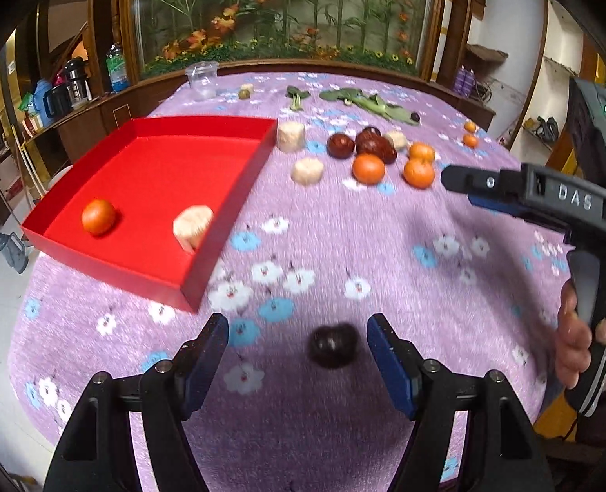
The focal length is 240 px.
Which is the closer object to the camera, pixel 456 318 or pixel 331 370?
pixel 331 370

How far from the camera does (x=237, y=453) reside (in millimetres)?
85

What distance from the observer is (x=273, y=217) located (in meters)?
0.199

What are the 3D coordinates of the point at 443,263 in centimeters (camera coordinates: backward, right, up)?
(-17.8, 11.8, -1.4)

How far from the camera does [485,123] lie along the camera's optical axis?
4.007ft

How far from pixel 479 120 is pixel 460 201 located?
5.517 ft

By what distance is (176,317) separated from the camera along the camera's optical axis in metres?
0.135

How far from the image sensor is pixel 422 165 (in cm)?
22.9

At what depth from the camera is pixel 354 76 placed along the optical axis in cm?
113.8

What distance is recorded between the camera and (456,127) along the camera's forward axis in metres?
0.459

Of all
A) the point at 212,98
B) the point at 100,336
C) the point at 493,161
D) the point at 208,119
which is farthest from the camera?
the point at 212,98

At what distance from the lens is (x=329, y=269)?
0.168 metres

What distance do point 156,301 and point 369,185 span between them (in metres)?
0.219

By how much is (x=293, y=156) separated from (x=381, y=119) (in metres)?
0.231

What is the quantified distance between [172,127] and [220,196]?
6.99 inches

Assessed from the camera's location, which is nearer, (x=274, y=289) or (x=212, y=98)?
(x=274, y=289)

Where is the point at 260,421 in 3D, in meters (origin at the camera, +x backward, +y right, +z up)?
(-0.099, -0.022, -0.091)

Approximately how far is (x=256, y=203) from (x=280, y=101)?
1.046 feet

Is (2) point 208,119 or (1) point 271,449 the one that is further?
(2) point 208,119

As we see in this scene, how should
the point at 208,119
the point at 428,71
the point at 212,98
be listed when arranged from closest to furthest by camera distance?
the point at 208,119 < the point at 212,98 < the point at 428,71

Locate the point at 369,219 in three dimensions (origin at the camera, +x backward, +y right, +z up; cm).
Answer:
(-20.4, 5.8, 2.3)

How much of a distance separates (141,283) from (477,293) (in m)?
0.246

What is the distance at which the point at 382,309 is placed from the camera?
0.490 feet
